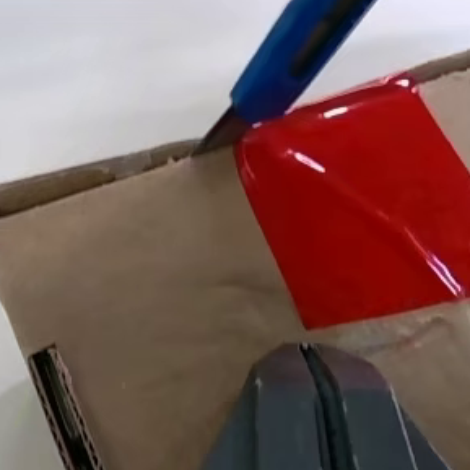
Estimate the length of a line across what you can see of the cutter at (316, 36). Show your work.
Real size: about 1.1 cm
Endpoints: (285, 9), (334, 52)
Apparent size = sqrt((334 - 285)^2 + (52 - 9)^2) = 65 px
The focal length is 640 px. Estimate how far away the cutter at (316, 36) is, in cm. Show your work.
Depth = focal length * real size / apparent size = 640 * 1.1 / 65 = 10.8 cm
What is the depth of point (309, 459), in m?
0.065
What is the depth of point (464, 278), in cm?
11.5
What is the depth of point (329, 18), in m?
0.102
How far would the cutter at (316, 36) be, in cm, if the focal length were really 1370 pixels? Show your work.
Depth = focal length * real size / apparent size = 1370 * 1.1 / 65 = 23.2 cm
